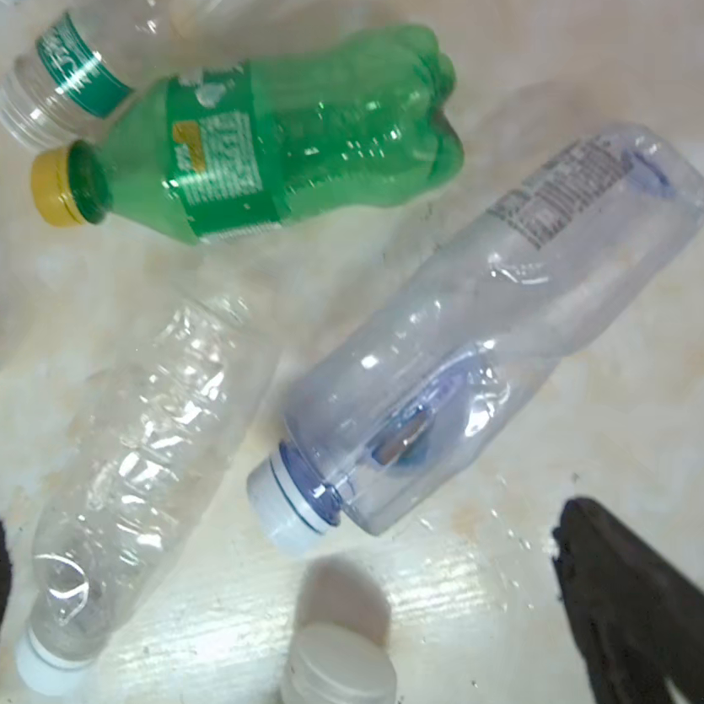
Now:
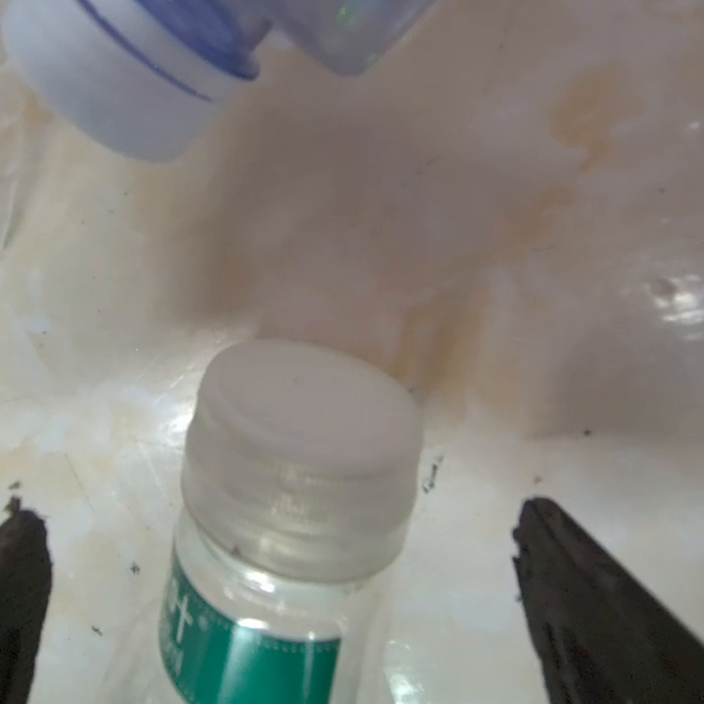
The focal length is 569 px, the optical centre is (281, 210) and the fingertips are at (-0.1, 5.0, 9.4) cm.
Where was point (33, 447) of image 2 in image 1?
[159, 691]
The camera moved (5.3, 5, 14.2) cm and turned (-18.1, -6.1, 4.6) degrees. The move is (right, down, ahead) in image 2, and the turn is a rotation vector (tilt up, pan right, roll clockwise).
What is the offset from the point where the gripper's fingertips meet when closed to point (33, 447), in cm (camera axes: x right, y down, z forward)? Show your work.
Match in image 1: (159, 691)
Lens distortion: small
Corrected for the turn = (159, 691) rotated by (18.1, 6.1, -4.6) degrees = (262, 442)
Disparity in x = 262 − 33 = 229 px
Pixels from centre = 262 − 281 = -19 px
Depth = (focal length × move right − pixels from centre × move ahead) / disparity = (569 × 5.3 − (-19) × 14.2) / 229 = (3015.7 − (-269.8)) / 229 = 3285.5 / 229 = 14.3 cm
Right of the camera ≈ -6.3 cm
Down from the camera ≈ 5.6 cm
From the fingertips = (right, down, depth) − fingertips = (-6.3, 5.6, 14.3) − (-0.1, 5.0, 9.4) = (-6.2, 0.6, 4.9) cm
Between the fingers? no
